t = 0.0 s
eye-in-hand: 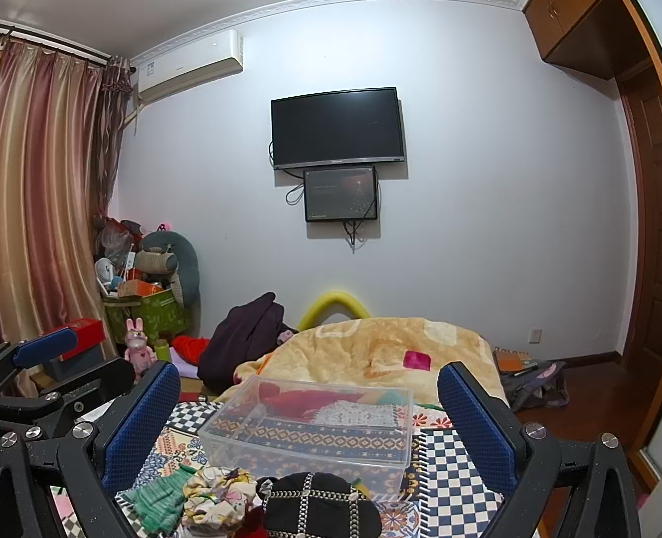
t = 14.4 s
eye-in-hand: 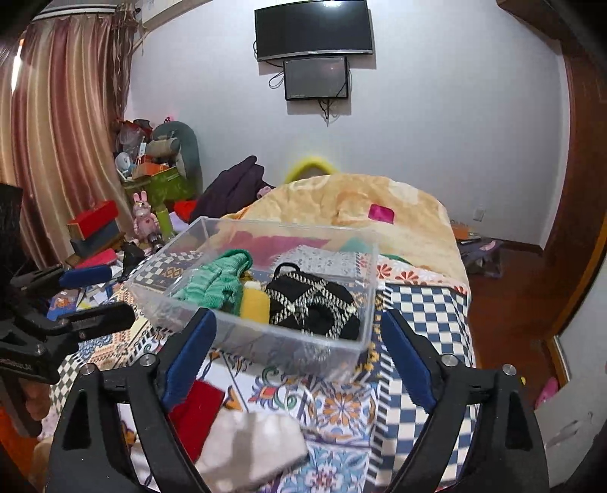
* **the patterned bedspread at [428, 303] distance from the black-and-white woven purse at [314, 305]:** 15 centimeters
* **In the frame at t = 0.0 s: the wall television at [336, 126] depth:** 156 centimeters
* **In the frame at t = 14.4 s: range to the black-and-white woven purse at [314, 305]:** 23 centimeters
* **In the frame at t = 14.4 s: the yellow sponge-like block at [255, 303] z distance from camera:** 20 centimeters
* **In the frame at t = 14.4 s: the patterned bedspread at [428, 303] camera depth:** 25 centimeters
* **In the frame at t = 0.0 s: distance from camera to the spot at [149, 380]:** 9 centimeters
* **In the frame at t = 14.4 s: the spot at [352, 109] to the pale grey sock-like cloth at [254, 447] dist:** 157 centimeters
